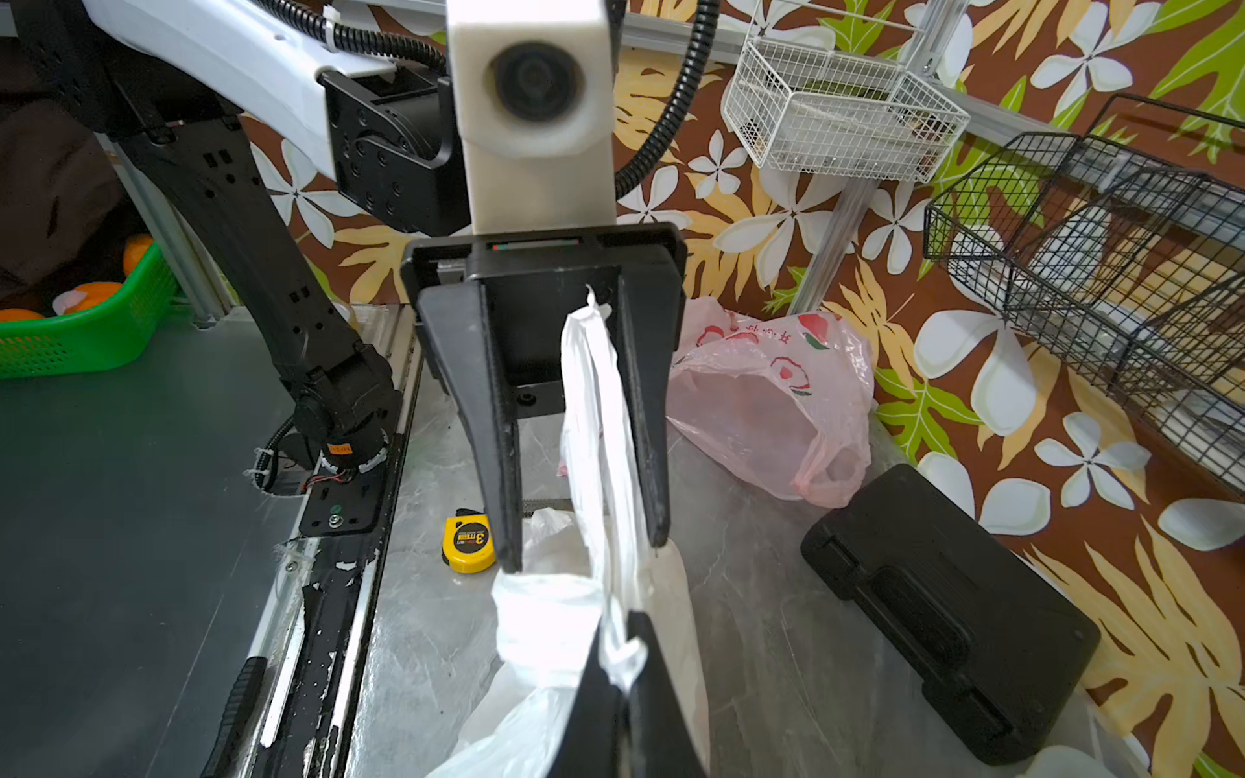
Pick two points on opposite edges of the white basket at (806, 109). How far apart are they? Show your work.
Real span ≈ 29.6 cm
Edge pixels: (730, 83), (946, 153)
Span in the image = √((946 − 730)² + (153 − 83)²) = 227 px
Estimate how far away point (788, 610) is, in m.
0.477
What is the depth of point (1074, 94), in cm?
47.4
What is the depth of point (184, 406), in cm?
54.5
